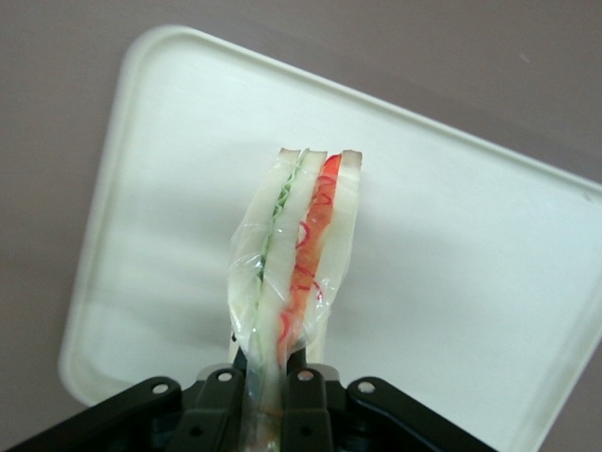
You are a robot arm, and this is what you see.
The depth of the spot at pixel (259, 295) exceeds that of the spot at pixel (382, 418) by 33 mm.
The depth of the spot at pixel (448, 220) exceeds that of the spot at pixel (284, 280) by 128 mm.
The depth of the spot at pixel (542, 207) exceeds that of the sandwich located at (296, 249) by 126 mm.
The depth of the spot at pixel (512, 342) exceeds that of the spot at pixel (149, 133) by 56 mm.
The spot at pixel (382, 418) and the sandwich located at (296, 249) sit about 64 mm from each other.
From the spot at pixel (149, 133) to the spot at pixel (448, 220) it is 211 mm.
